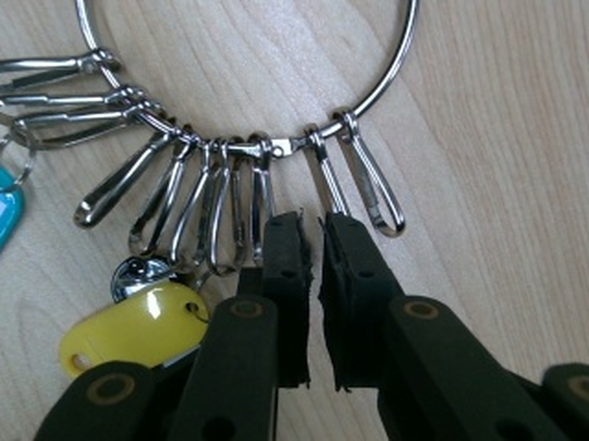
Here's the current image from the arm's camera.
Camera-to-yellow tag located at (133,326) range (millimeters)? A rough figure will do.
Estimated at 110 mm.
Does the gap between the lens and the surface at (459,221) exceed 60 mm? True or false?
True
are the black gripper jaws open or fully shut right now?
slightly open
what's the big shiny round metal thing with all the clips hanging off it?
It's a large metal key ring.
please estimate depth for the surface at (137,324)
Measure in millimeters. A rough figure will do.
It's 110 mm away.
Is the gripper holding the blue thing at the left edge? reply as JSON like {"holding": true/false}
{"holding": false}
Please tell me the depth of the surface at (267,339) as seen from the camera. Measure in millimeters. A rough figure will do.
About 62 mm from the camera.
